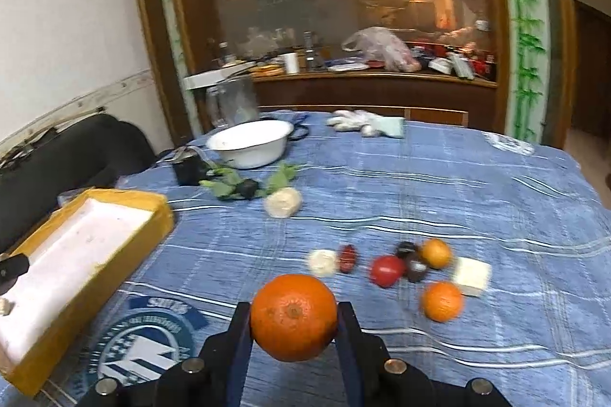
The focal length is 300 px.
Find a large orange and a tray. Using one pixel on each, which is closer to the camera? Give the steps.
Large orange: at (294, 317), depth ≈ 9.8 cm
Tray: at (71, 252), depth ≈ 36.1 cm
Comparison: 9.8 < 36.1
Closer to the camera: large orange
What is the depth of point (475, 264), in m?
0.222
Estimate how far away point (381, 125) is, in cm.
54.7
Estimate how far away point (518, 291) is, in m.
0.216
